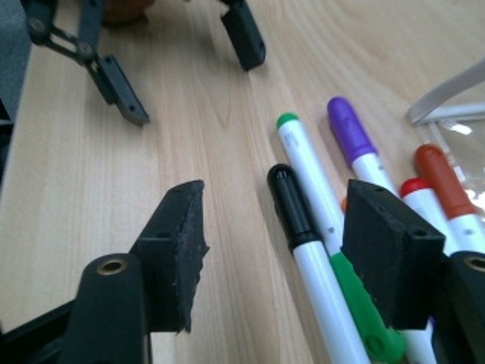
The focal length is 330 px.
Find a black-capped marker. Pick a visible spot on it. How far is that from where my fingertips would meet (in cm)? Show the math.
Where the fingertips would meet: at (272, 201), depth ≈ 11.2 cm
Black-capped marker: at (293, 205), depth ≈ 16.2 cm
Forward = object depth - fingertip depth = 16.2 - 11.2 = 5.0 cm
Right of the fingertips ≈ 1.4 cm
Down from the fingertips ≈ 0.5 cm
Straight-line distance = √(forward² + right² + down²) = √(5.0² + 1.4² + 0.5²) = 5.2 cm
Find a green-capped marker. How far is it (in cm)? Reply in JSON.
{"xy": [305, 163], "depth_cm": 17.6}
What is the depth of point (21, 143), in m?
0.191
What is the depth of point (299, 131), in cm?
18.7
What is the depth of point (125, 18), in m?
0.243
